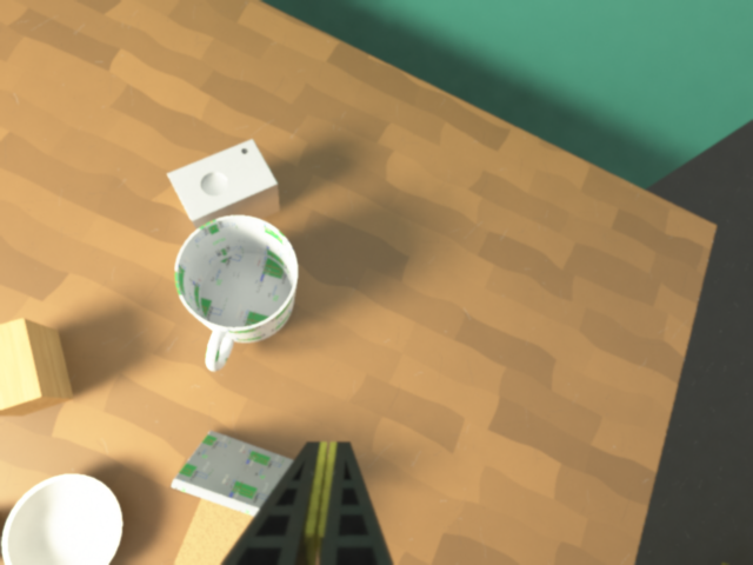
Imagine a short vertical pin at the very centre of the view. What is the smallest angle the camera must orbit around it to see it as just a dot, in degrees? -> 17
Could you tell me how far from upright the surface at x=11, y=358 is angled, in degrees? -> 90
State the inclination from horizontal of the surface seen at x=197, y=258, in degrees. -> 88
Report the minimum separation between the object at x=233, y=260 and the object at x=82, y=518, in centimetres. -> 12.6
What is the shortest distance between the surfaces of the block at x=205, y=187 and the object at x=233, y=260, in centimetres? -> 2.1
